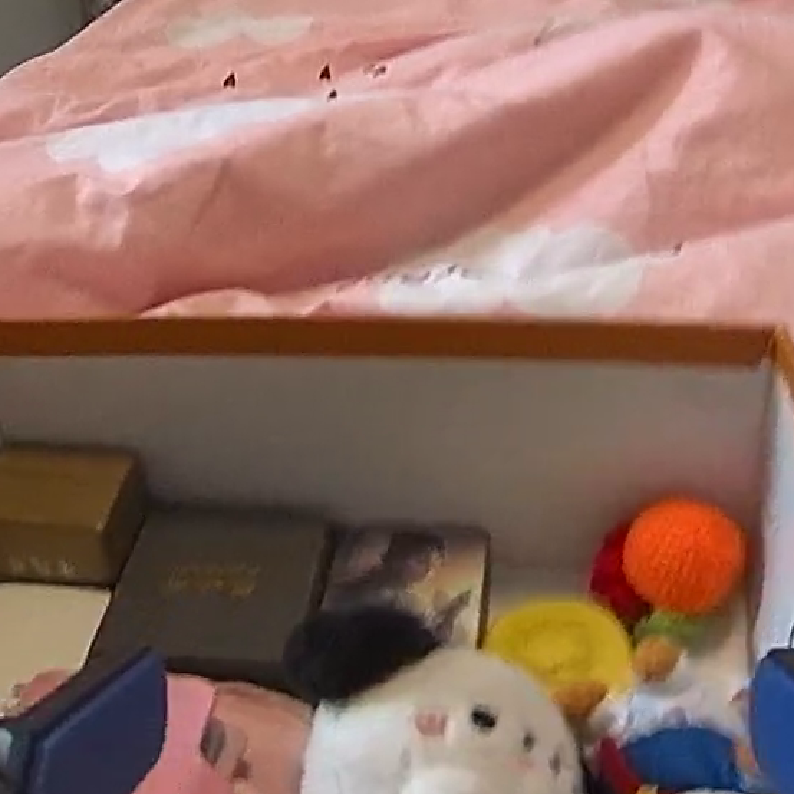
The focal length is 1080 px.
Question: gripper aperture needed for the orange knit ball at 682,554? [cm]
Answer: approx. 4.2 cm

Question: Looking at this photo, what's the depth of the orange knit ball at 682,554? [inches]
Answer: approx. 14.2 in

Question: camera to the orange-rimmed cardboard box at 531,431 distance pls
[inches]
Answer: approx. 14.7 in

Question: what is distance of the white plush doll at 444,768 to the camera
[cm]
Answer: approx. 25.7 cm

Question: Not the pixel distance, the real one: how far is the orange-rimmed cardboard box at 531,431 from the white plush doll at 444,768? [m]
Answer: approx. 0.145 m

